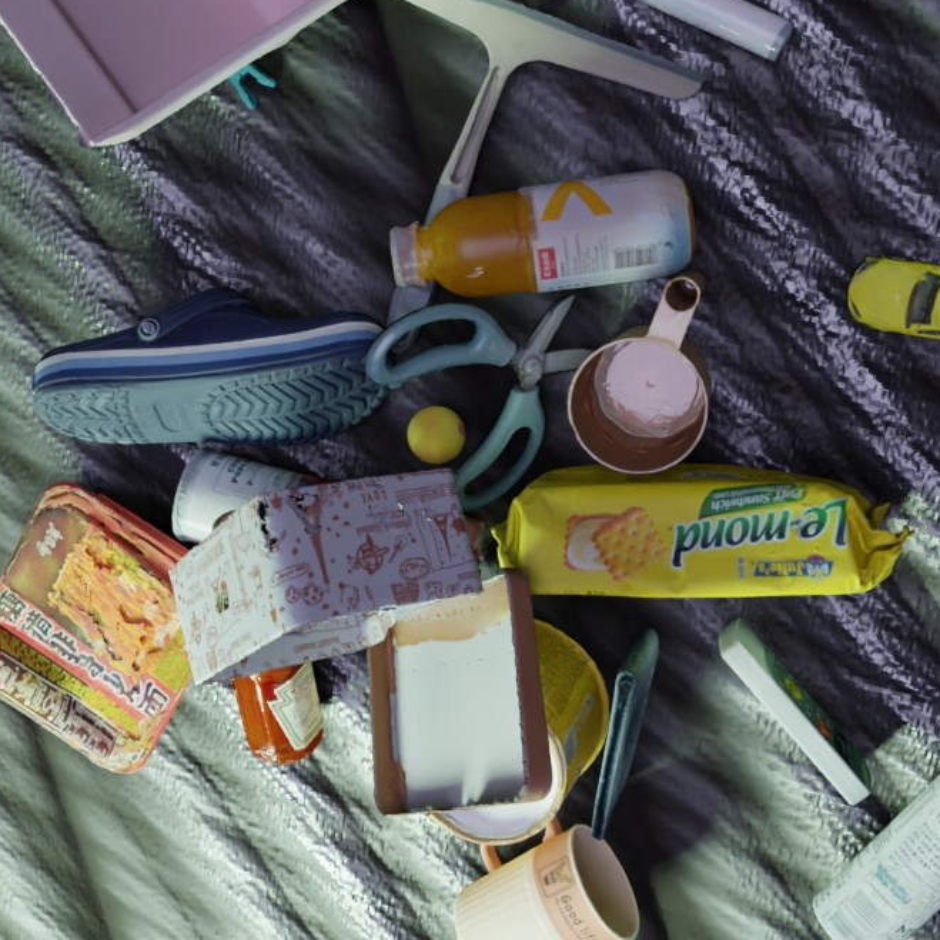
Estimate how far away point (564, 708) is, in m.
0.844
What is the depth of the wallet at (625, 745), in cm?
88.2
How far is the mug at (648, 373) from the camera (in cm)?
82.7
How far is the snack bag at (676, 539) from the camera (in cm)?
81.4
